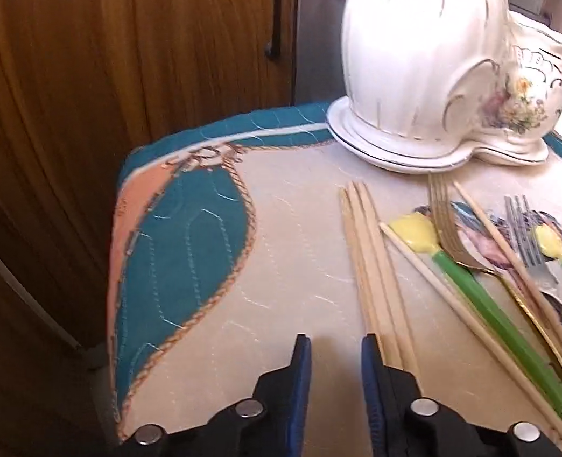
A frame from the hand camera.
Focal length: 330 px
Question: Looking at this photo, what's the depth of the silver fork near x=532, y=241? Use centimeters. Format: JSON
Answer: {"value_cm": 16}

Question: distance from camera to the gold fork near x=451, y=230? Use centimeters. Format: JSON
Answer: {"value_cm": 17}

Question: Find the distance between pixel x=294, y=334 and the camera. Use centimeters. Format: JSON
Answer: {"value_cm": 13}

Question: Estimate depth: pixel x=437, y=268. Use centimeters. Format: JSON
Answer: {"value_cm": 15}

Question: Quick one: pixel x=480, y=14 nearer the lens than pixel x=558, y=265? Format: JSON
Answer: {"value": true}

